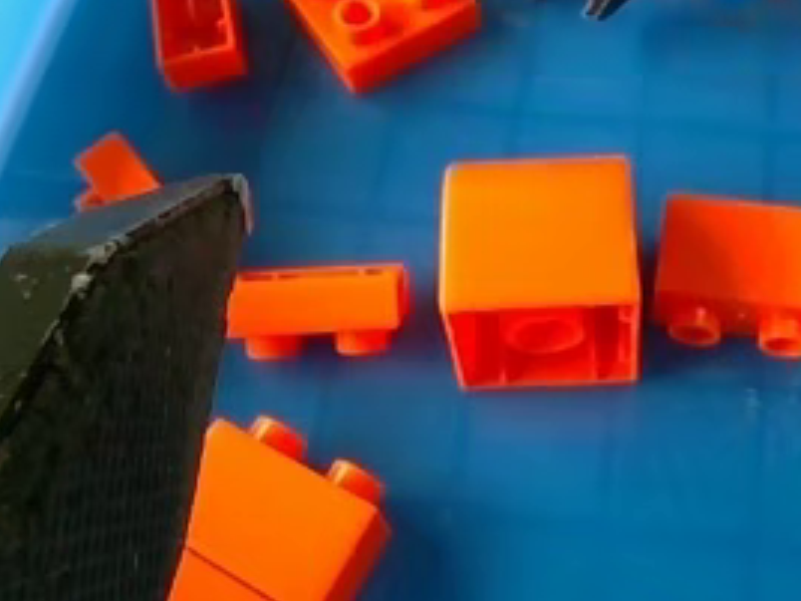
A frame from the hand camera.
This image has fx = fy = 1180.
Operator: Estimate the small orange plastic brick seen at <536, 234>'s real width, not how big it looks in the image. Report lengths in millimeters.
Robot: around 29 mm
